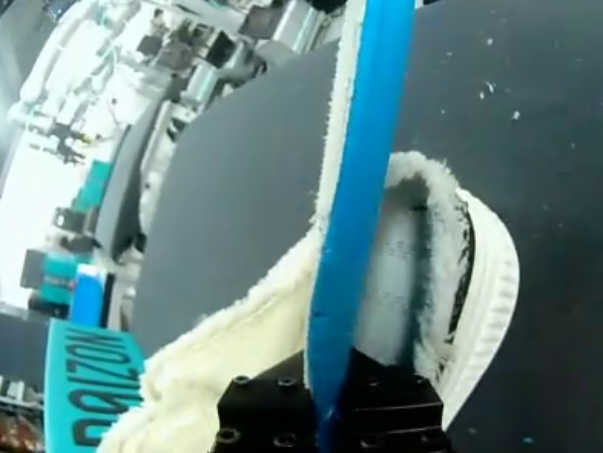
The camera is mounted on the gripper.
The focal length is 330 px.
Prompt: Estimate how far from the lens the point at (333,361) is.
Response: 7.1 cm

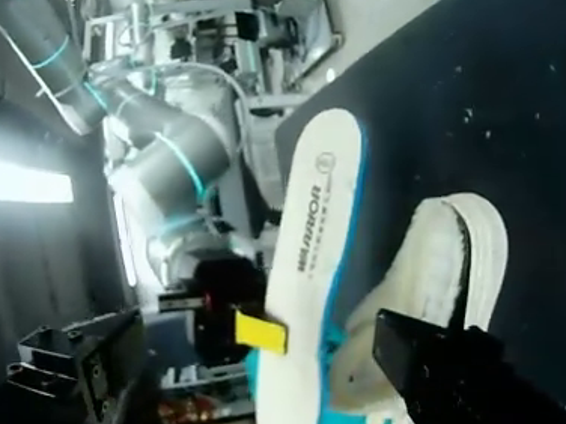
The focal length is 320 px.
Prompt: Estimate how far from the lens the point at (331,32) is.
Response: 160.5 cm

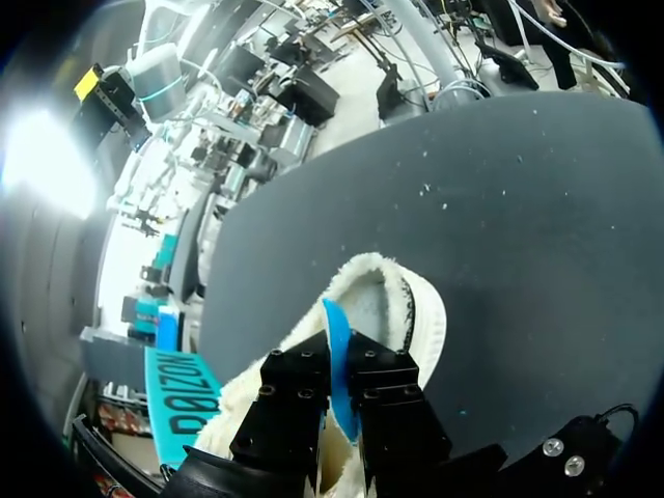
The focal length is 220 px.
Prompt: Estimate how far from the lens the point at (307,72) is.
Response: 153.9 cm

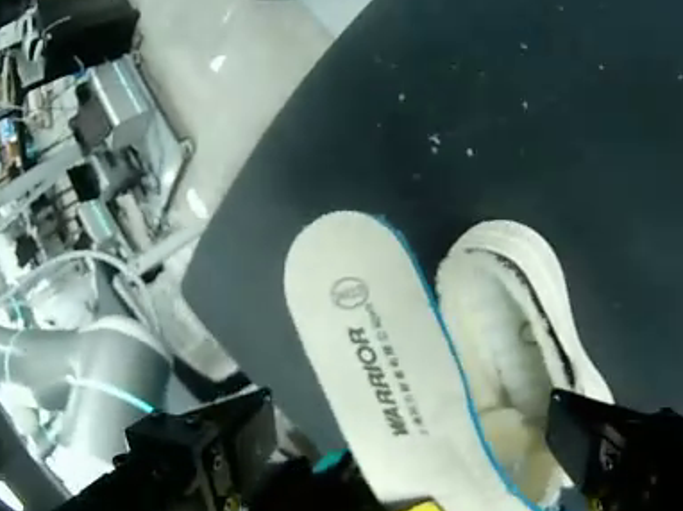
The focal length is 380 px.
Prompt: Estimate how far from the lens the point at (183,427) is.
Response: 7.4 cm

